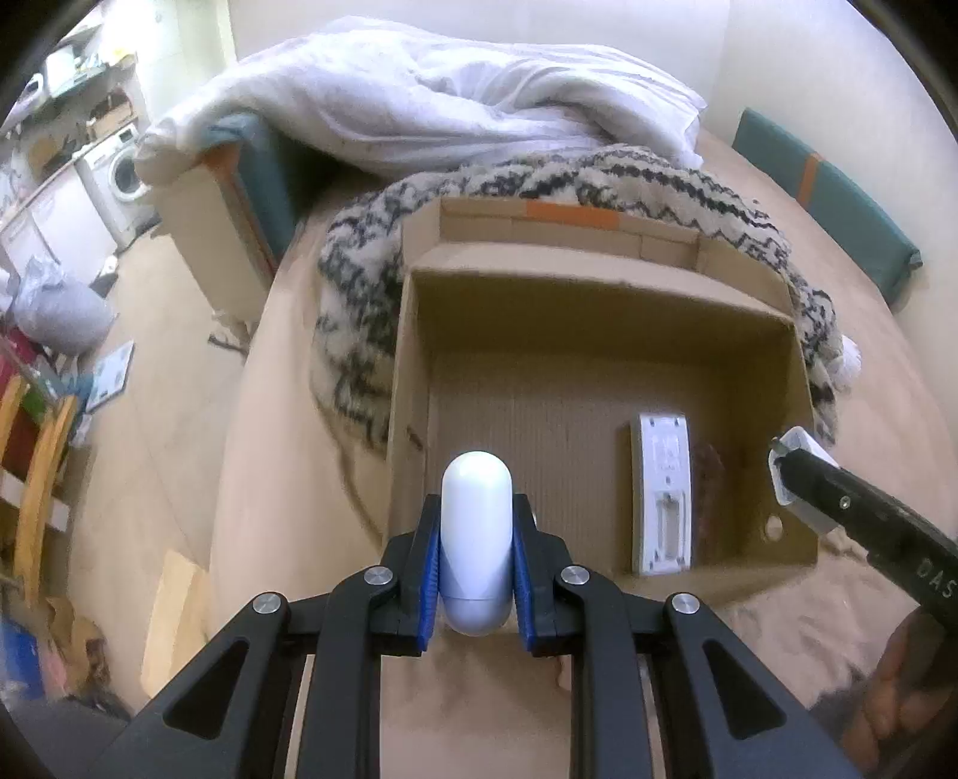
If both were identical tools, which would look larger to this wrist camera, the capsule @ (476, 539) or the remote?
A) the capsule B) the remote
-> A
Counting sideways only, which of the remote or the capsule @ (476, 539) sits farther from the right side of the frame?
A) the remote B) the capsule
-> B
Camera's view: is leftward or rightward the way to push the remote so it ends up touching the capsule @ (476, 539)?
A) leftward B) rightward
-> A
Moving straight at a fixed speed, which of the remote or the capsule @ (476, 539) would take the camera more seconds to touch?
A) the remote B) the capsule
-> A
